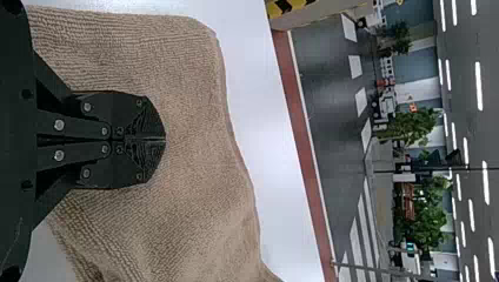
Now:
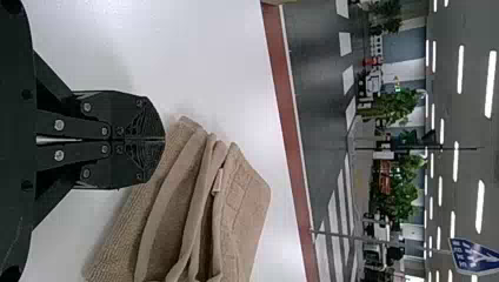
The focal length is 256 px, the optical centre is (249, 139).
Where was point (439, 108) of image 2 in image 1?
[460, 127]
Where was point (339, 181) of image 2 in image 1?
[360, 207]
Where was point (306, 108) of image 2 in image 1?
[320, 132]
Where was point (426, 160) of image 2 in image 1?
[452, 181]
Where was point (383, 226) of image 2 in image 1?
[411, 255]
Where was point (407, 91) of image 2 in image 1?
[424, 110]
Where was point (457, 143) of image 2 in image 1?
[485, 163]
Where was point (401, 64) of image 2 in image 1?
[414, 83]
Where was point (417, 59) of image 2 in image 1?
[430, 78]
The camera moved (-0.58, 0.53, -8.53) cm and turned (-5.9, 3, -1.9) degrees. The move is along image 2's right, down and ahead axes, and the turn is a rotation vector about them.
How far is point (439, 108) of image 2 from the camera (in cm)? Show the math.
Same point in image 1: (460, 127)
Lens distortion: small
With the camera's turn undone = (460, 127) rotated by (5.9, -3, 1.9) degrees = (441, 108)
Parallax in x = 441 - 439 = 2 px, too small to triangulate
Estimated depth ≈ 950.7 cm
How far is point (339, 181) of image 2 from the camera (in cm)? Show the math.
Same point in image 1: (360, 207)
Lens distortion: small
With the camera's turn undone = (360, 207) rotated by (5.9, -3, 1.9) degrees = (340, 182)
Parallax in x = 340 - 339 = 1 px, too small to triangulate
Estimated depth ≈ 538.9 cm
